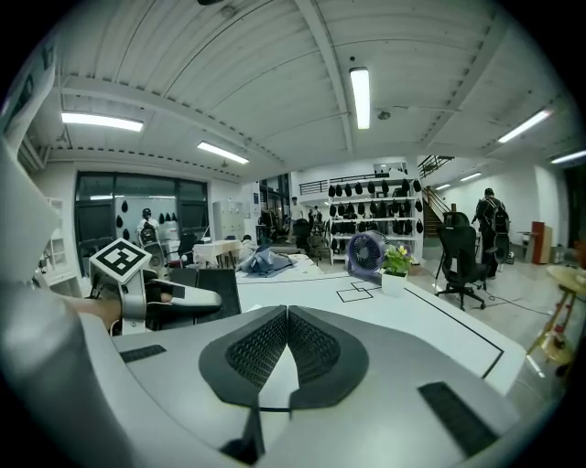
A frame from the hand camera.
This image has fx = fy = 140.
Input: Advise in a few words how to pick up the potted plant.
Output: Grip the pot, not the leaves.
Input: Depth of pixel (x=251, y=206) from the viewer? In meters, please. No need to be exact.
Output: ~5.2 meters
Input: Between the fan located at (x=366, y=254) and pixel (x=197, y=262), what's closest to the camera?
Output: the fan located at (x=366, y=254)
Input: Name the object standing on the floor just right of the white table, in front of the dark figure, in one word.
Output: Chair
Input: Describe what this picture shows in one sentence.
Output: A wide-angle view from a gripper shows a white table with a purple fan, a potted plant and some crumpled cloth, in a large workshop-like room with shelves of dark items and office chairs.
